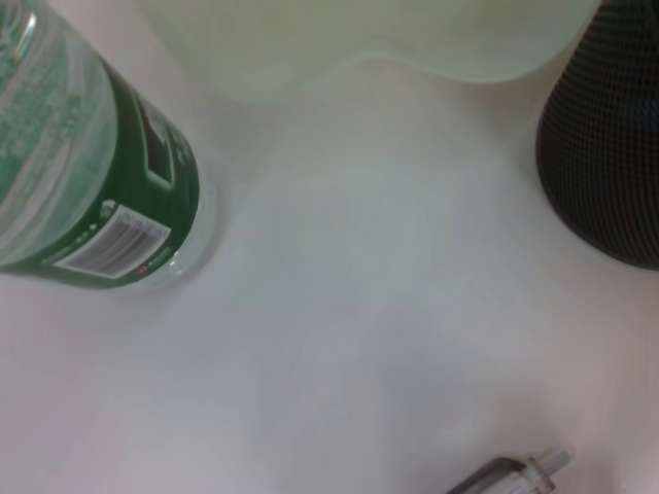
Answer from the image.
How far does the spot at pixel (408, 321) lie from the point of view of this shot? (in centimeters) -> 20.4 centimeters
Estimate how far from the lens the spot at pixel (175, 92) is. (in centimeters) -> 22.7 centimeters
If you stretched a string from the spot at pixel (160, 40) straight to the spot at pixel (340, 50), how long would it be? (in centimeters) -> 6.7 centimeters
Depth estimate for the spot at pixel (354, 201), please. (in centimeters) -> 21.3 centimeters
